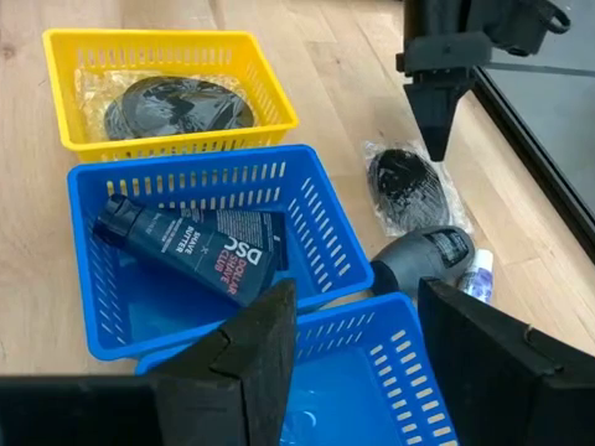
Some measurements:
Seen from the camera, the dark bottle at pixel (187, 248) lies at a depth of 227mm.
Seen from the camera, the yellow tray at pixel (273, 99) lies at a depth of 315mm.
Seen from the camera, pixel (22, 43) lies at a depth of 346mm.
Seen from the camera, pixel (321, 397) lies at a depth of 247mm.
